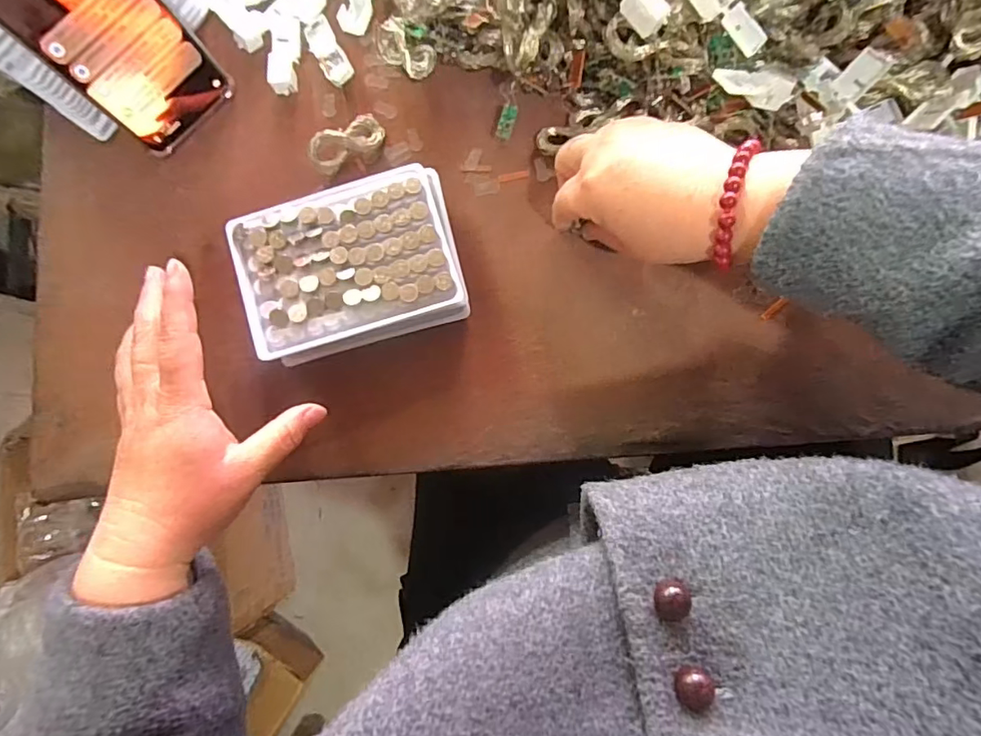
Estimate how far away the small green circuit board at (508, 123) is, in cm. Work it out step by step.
Endpoints: (512, 103), (501, 139)
Actual span ≈ 2.6 cm
Apparent span = sqrt((512 - 501)^2 + (139 - 103)^2) = 38 px
Focal length ≈ 530 px
Depth = focal length * actual span / apparent span = 530 * 2.6 / 38 = 36.3 cm
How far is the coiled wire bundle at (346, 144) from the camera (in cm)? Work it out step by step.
Endpoints: (311, 161), (385, 131)
Actual span ≈ 5.7 cm
Apparent span = sqrt((385 - 311)^2 + (161 - 131)^2) = 80 px
Depth = focal length * actual span / apparent span = 530 * 5.7 / 80 = 37.8 cm
